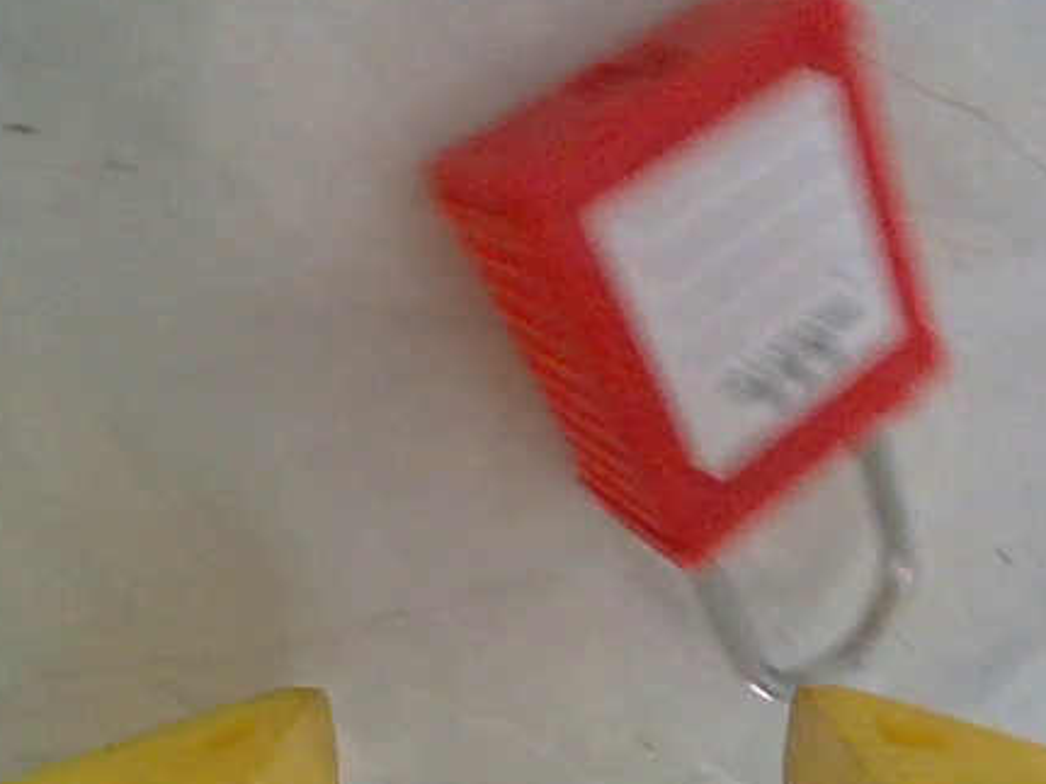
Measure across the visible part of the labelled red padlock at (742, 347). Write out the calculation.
Physical size ~ 4.0 cm
Edges: (568, 438), (912, 260)
Apparent size = sqrt((912 - 568)**2 + (438 - 260)**2) = 387 px
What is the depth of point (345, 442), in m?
0.096
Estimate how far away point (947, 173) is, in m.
0.124
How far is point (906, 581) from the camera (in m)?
0.144
